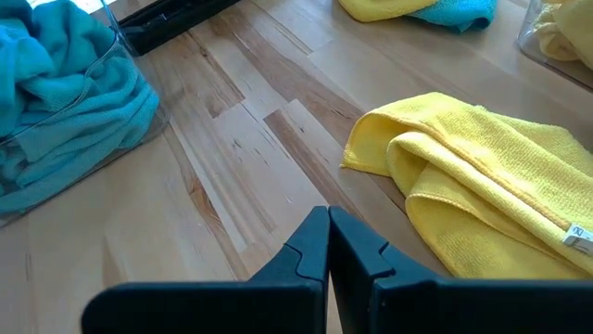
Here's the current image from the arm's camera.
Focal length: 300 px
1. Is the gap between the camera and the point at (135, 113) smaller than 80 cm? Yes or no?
Yes.
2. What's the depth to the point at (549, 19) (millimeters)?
That's 272 mm.
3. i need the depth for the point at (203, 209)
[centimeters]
It's 28.5 cm away.
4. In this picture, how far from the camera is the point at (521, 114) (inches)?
About 10.7 in.
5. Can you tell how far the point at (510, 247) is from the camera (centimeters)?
Somewhere near 19.7 cm.
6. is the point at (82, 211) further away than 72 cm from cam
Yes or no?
No.
